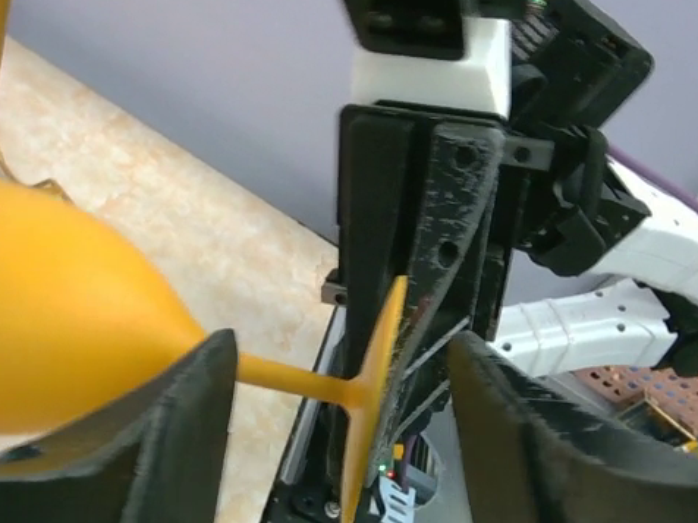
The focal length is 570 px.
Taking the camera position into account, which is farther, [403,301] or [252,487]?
[252,487]

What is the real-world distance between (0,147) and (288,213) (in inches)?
13.35

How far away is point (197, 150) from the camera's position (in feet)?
2.30

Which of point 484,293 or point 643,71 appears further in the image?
point 643,71

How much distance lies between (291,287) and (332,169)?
183 mm

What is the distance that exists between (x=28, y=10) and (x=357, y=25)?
659mm

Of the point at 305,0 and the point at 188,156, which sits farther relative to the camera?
the point at 188,156

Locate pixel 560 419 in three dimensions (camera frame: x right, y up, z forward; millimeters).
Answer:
(32, -24, 87)

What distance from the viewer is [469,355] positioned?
124mm

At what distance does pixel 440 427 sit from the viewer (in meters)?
0.61

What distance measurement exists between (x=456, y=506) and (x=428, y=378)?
386 mm

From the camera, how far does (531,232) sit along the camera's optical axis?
305 millimetres

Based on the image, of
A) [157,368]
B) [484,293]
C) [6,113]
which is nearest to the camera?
[157,368]

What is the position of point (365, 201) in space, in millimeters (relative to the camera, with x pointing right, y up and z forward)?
(6, 21, 202)

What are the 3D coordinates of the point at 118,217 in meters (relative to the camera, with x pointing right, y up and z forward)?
(-0.227, 0.043, 0.558)

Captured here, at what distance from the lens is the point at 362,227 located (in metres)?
0.20

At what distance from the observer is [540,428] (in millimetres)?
84

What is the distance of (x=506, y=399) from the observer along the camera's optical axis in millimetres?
97

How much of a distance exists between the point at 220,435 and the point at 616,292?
443 millimetres

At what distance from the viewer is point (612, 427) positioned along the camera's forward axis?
8.6cm

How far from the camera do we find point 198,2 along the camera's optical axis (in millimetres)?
643

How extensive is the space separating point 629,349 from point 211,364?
430 millimetres

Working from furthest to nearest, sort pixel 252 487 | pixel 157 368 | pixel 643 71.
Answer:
pixel 252 487 > pixel 643 71 > pixel 157 368
